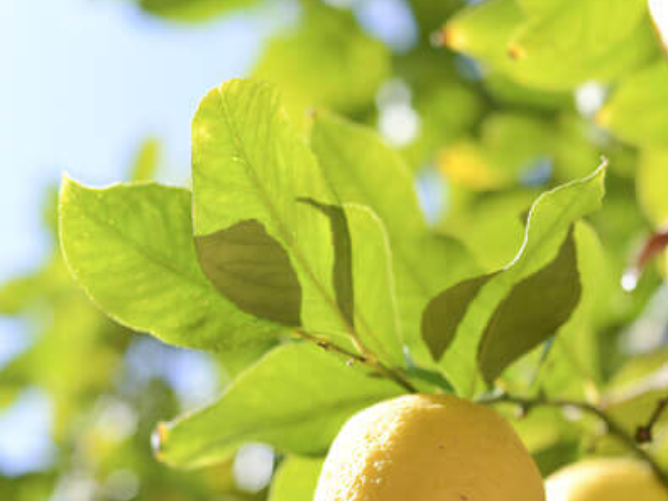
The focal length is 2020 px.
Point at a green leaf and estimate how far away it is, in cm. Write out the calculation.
Position in the image: (288, 217)
Endpoints: (200, 105), (396, 363)
Size in the image = √((396 - 200)² + (363 - 105)²) = 324 px
Actual size ≈ 9.2 cm
Distance = focal length × actual size / size in the image = 2020 × 9.2 / 324 = 57.4 cm
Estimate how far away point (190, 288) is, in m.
0.593
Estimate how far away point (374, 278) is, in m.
0.605
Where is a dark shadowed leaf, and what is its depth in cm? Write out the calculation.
Position in the image: (276, 407)
Endpoints: (158, 447), (389, 379)
Size in the image = √((389 - 158)² + (447 - 379)²) = 241 px
Actual size ≈ 7.5 cm
Distance = focal length × actual size / size in the image = 2020 × 7.5 / 241 = 62.9 cm
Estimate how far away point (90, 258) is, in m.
0.585
